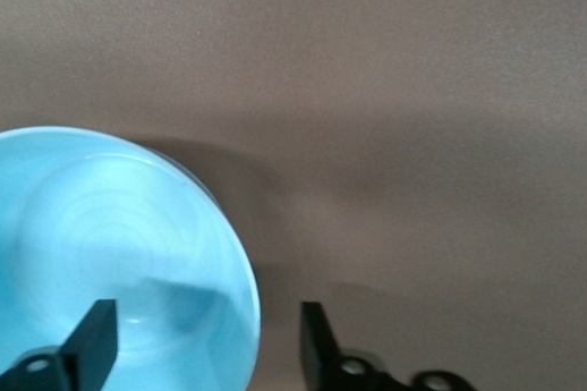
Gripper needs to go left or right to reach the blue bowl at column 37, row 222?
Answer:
left
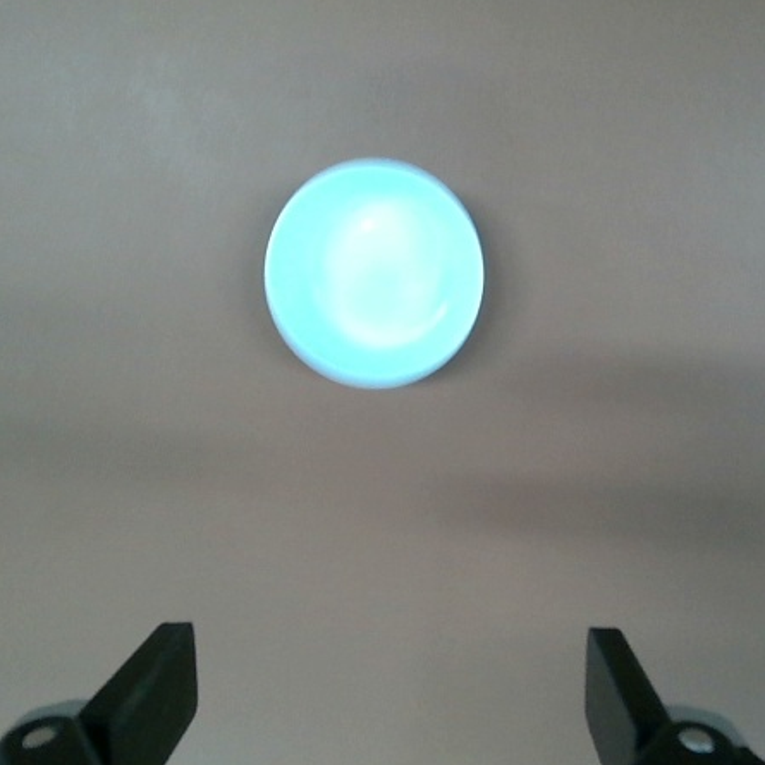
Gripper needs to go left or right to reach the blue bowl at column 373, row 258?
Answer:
left
